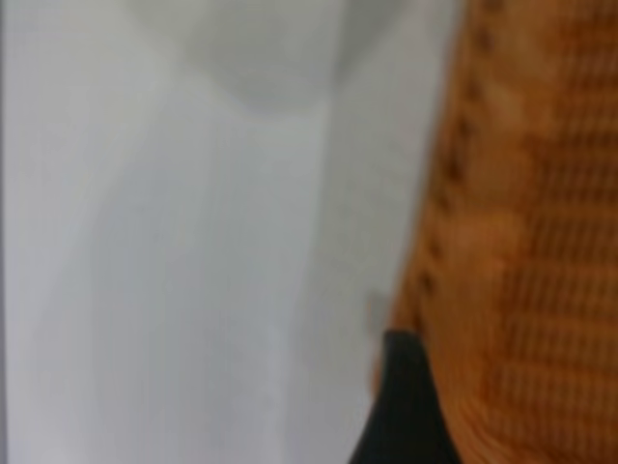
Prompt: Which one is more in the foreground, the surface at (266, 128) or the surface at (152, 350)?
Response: surface at (266, 128)

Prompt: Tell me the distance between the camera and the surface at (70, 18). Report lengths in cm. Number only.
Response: 29.1

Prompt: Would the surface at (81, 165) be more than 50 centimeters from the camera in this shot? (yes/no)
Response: No.

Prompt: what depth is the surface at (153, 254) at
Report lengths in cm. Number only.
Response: 30.3

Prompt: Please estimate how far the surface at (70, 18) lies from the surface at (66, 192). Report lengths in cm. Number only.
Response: 8.7

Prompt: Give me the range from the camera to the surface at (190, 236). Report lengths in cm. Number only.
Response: 29.3

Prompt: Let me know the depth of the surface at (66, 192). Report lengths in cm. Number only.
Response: 31.3

